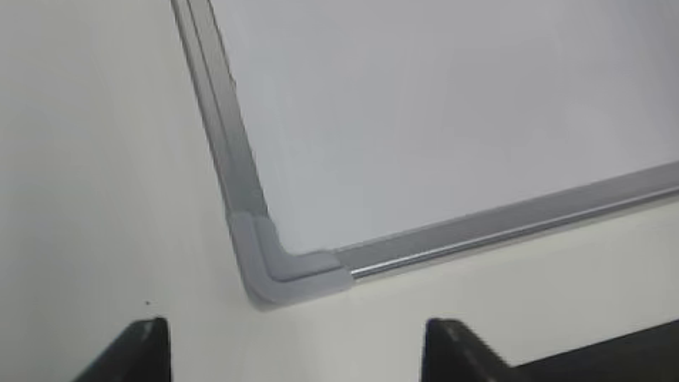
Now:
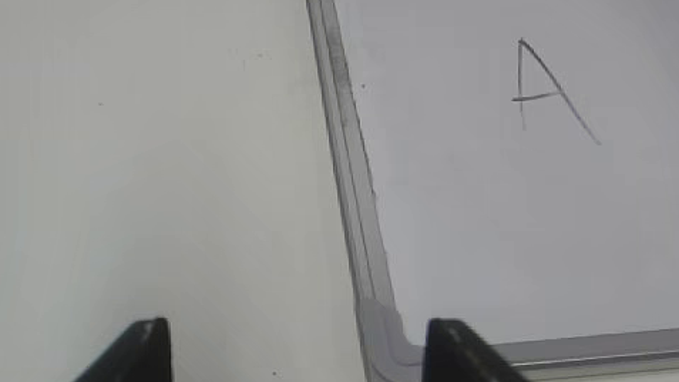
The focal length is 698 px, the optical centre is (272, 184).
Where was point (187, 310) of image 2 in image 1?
[38, 247]
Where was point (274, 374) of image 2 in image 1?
[146, 305]
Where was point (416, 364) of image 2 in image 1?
[294, 279]
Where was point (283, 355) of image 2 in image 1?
[155, 283]
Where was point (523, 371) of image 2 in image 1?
[399, 262]
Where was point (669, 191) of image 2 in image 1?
[541, 38]
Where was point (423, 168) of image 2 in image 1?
[284, 40]
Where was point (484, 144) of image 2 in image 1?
[349, 1]
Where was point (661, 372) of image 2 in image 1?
[529, 240]
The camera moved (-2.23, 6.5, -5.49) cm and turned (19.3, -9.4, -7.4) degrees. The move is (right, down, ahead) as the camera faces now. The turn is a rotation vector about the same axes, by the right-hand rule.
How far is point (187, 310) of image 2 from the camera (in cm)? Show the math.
Same point in image 1: (38, 247)
Lens distortion: small
Without the rotation = (38, 247) rotated by (-19.3, 9.4, 7.4) degrees = (124, 467)
Disparity in y = 467 - 310 = 157 px
Pixels from centre = 467 - 184 = 283 px
Depth = (focal length × move down - pixels from centre × move ahead) / disparity = (698 × 6.5 - 283 × (-5.49)) / 157 = (4537 - (-1553.67)) / 157 = 6090.67 / 157 = 38.8 cm
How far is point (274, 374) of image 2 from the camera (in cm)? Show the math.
Same point in image 1: (146, 305)
Lens distortion: small
Without the rotation = (146, 305) rotated by (-19.3, 9.4, 7.4) degrees = (222, 555)
Disparity in y = 555 - 374 = 181 px
Pixels from centre = 555 - 184 = 371 px
Depth = (focal length × move down - pixels from centre × move ahead) / disparity = (698 × 6.5 - 371 × (-5.49)) / 181 = (4537 - (-2036.79)) / 181 = 6573.79 / 181 = 36.3 cm
